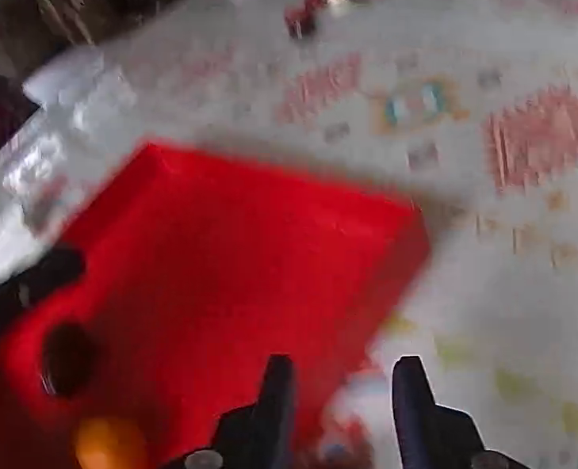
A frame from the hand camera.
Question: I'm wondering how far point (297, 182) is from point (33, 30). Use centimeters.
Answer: 511.9 cm

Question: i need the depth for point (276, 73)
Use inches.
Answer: 16.8 in

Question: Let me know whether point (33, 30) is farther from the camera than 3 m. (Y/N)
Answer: Y

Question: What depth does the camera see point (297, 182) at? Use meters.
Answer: 0.259 m

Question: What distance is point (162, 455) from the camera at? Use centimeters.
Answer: 21.2 cm

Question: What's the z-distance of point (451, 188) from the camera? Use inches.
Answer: 10.0 in

